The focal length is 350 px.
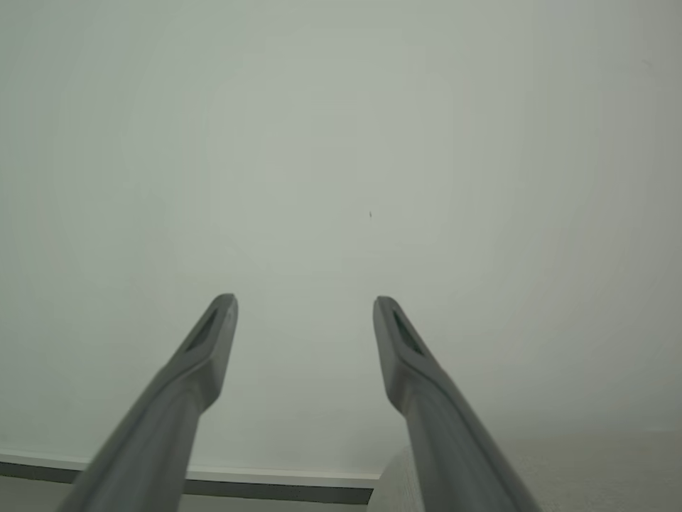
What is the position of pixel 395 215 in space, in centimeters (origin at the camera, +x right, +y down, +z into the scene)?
(8.9, -6.8, 60.8)

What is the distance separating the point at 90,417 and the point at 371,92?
831mm

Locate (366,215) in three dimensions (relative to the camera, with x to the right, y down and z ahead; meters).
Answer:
(0.039, -0.068, 0.606)

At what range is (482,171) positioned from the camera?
0.60 meters

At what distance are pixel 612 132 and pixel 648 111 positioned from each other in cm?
6.6

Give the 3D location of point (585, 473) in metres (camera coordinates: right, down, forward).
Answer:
(0.240, 0.214, 0.334)

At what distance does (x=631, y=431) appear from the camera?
691mm

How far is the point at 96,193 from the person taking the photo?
58.1cm

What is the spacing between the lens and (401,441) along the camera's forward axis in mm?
678

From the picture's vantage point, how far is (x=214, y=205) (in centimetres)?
59.3

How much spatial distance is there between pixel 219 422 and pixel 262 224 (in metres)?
0.41

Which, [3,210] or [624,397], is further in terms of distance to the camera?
[624,397]

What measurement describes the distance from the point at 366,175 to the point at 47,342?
0.70 m

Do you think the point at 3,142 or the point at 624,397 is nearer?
the point at 3,142

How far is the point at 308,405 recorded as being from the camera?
65.9cm

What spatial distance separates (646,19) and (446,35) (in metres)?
0.31

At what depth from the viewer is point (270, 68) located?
22.25 inches

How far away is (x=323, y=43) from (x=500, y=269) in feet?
1.56

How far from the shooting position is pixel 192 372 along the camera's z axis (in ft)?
0.24

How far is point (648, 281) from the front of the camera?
63.9 centimetres

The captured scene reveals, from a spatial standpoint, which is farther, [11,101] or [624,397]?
[624,397]
